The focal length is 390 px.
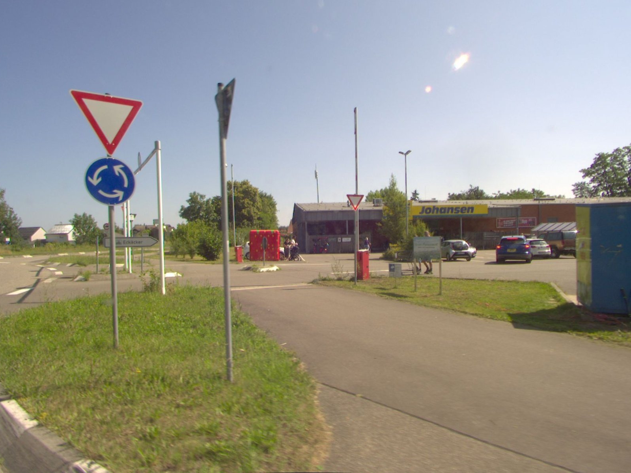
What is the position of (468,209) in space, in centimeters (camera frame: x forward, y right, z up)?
(4325, 1687, 286)

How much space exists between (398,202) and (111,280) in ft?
79.5

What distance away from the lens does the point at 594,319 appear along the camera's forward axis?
7238mm

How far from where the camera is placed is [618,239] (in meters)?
7.39

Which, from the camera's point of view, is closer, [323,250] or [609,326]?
[609,326]

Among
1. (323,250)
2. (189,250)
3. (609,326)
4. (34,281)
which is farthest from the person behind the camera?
(323,250)

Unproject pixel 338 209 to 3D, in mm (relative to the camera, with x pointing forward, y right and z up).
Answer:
(44454, 2575, 2980)

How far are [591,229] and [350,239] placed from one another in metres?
34.8

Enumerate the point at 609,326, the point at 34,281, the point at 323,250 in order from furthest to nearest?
the point at 323,250 > the point at 34,281 > the point at 609,326

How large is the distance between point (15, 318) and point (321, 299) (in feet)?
21.0

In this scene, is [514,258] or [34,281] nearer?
[34,281]

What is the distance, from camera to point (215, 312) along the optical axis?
7.45 metres

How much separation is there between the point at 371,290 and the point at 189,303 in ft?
17.8

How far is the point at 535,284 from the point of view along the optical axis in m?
12.0

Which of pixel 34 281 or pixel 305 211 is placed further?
pixel 305 211

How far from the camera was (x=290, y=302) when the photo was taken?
9587 mm

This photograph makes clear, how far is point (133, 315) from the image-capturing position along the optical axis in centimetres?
720

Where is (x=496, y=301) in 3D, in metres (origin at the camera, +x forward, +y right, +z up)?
(9.68, 4.46, -1.55)

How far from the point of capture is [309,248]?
4210cm

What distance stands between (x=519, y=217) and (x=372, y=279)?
43.4m

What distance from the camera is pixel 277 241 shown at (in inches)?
1105

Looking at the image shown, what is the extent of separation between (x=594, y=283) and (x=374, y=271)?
35.1ft

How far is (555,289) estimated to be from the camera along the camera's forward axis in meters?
10.7
